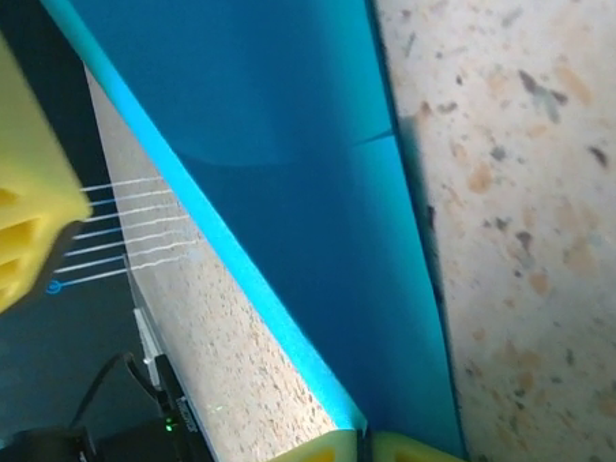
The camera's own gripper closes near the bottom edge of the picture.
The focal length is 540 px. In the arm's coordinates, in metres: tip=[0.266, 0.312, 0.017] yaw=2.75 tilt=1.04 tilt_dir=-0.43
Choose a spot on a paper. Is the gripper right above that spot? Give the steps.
Paper: pixel (289, 134)
Going straight down, the gripper lands at: (415, 437)
Gap right in the picture ~ -0.016 m
Gap up in the picture ~ 0.054 m
Picture right, in the arm's axes = (cos(yaw), sin(yaw)) = (cos(2.75), sin(2.75)) = (-0.924, 0.382)
Picture up, in the arm's axes = (-sin(yaw), cos(yaw)) = (-0.382, -0.924)
Move = gap right * picture right + gap up * picture up = -0.016 * (-0.924, 0.382) + 0.054 * (-0.382, -0.924) = (-0.006, -0.056) m
New position = tip + move = (0.266, 0.312) + (-0.006, -0.056) = (0.260, 0.256) m
Distance to move = sqrt((-0.006)**2 + (-0.056)**2) = 0.056 m
Lined up (within 0.02 m)? 0.056 >= 0.02, so no
